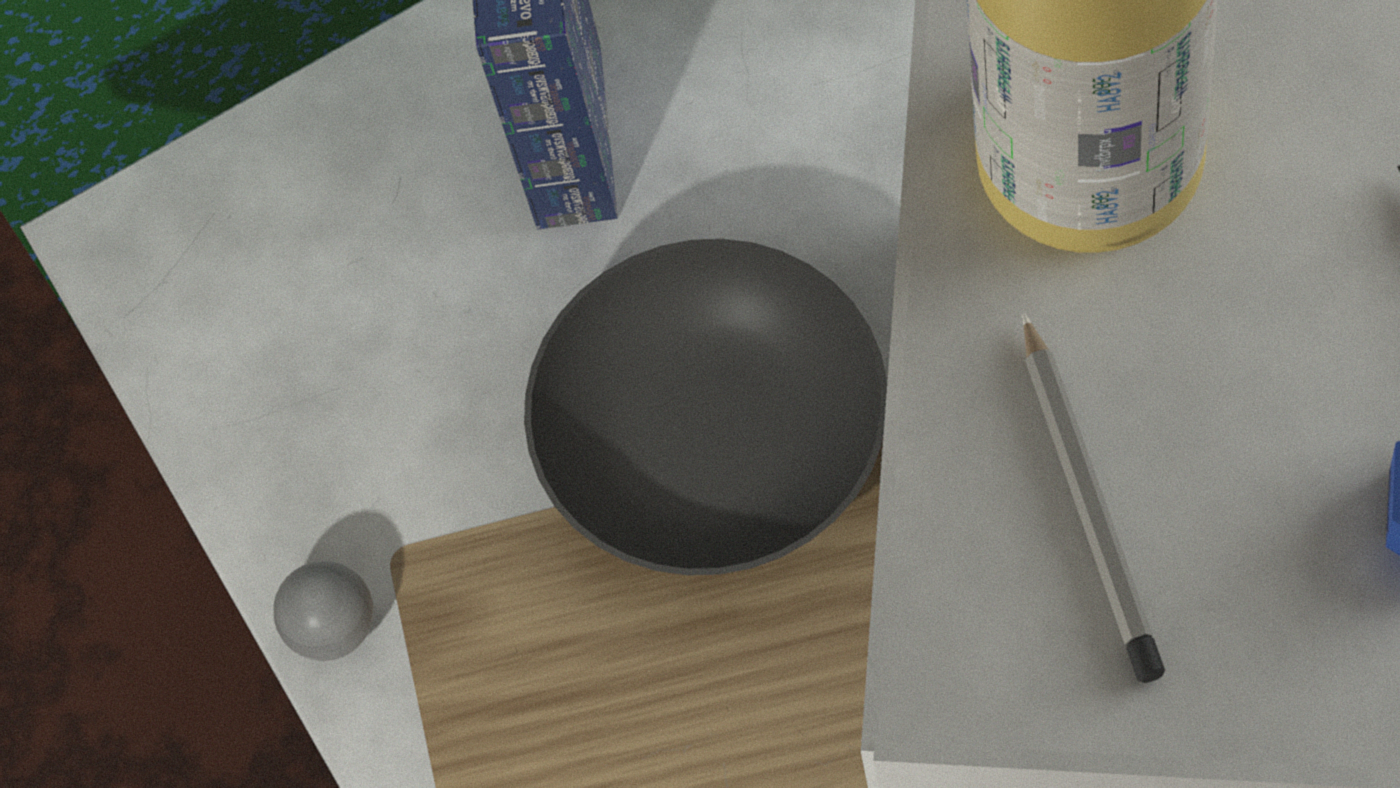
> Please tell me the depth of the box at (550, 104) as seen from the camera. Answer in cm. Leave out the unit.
146
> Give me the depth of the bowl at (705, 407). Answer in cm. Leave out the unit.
152
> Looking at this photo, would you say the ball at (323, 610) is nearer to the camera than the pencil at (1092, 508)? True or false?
False
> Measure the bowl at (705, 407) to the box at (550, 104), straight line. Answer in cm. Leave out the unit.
16
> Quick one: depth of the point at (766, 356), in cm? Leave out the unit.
152
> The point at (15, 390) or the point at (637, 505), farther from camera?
point at (15, 390)
